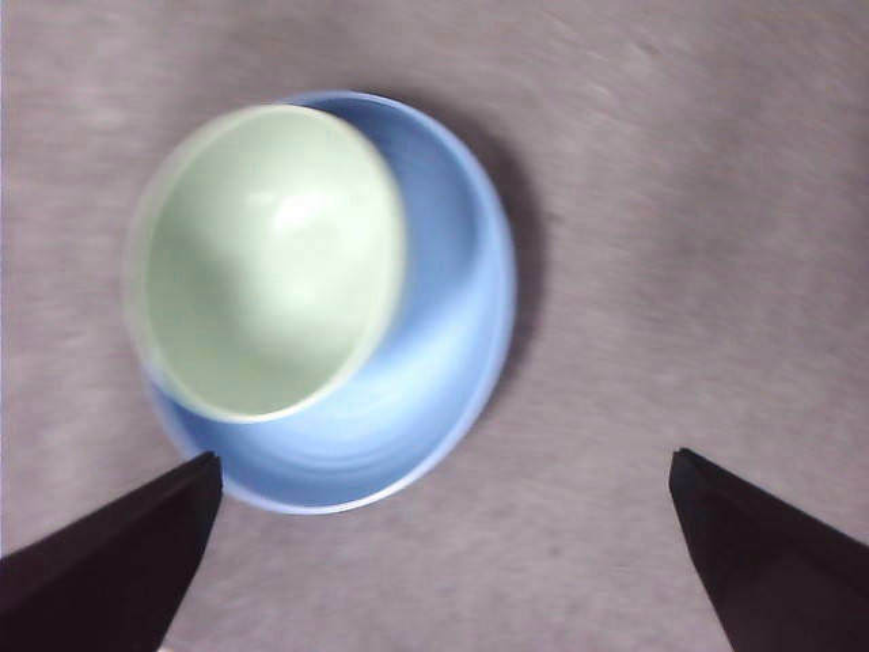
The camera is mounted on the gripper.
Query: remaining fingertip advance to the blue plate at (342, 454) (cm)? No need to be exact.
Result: 15 cm
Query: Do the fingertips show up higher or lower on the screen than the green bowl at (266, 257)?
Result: lower
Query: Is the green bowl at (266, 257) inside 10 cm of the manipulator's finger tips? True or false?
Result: false
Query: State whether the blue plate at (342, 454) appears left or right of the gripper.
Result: left
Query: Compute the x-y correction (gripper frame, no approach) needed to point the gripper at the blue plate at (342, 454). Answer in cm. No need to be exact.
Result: left: 5 cm; down: 10 cm
